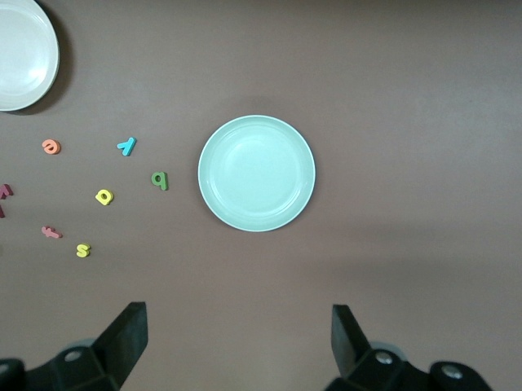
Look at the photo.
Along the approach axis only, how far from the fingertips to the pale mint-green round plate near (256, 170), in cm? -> 40.2 cm ahead.
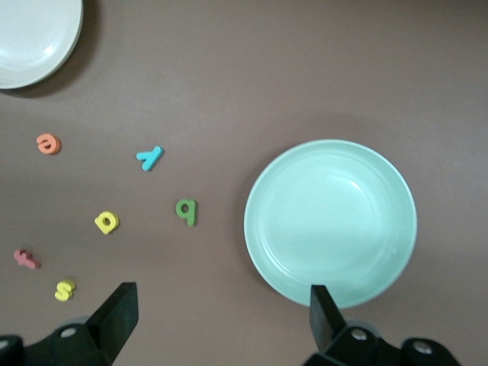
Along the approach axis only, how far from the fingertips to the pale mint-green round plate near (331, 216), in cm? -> 20.0 cm ahead.
